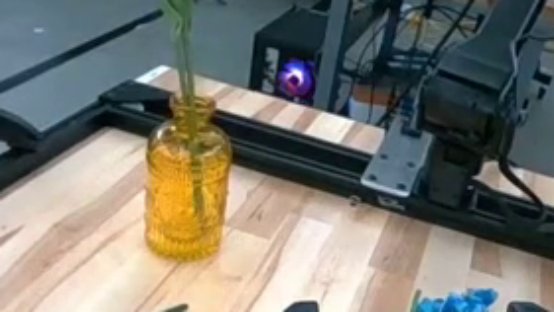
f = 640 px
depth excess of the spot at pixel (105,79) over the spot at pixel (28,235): 2514 mm
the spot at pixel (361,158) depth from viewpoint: 692 mm
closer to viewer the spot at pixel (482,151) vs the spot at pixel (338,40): the spot at pixel (482,151)
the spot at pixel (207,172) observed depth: 501 mm
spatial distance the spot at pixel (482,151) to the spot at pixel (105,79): 2654 mm
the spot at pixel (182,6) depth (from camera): 429 mm
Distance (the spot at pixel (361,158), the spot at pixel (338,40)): 1380 mm
